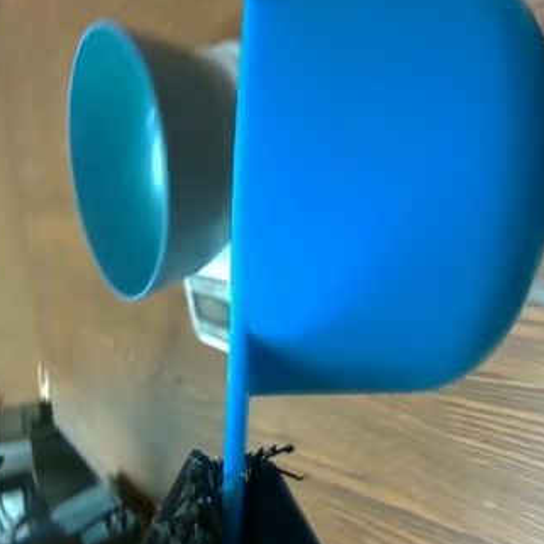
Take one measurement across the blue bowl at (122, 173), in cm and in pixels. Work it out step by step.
Physical size ~ 13.8 cm
Edge pixels: (151, 38), (151, 292)
Size in pixels = 292 - 38 = 254 px
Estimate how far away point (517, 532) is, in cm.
25.4
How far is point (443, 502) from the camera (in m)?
0.290
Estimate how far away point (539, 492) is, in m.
0.242
